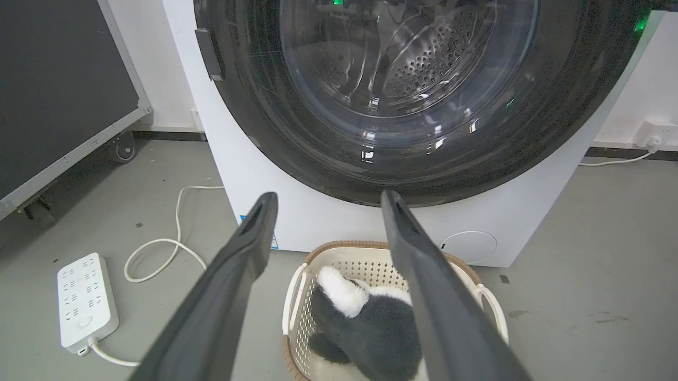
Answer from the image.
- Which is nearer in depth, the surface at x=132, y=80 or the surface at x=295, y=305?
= surface at x=295, y=305
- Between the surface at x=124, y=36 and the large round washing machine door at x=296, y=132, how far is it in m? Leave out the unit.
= 0.975
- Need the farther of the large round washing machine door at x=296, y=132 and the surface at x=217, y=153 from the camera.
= surface at x=217, y=153
